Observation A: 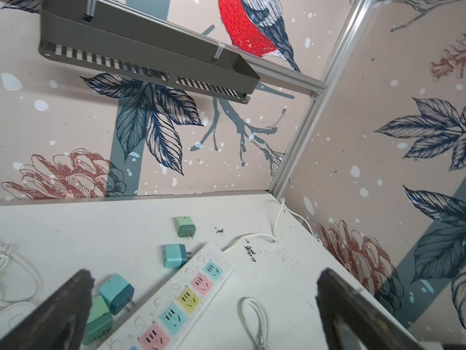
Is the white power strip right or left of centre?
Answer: Left
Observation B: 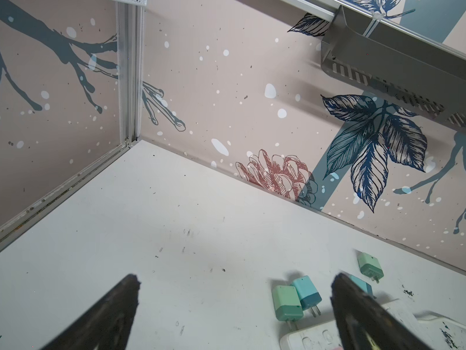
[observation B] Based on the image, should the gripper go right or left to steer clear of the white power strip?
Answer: Left
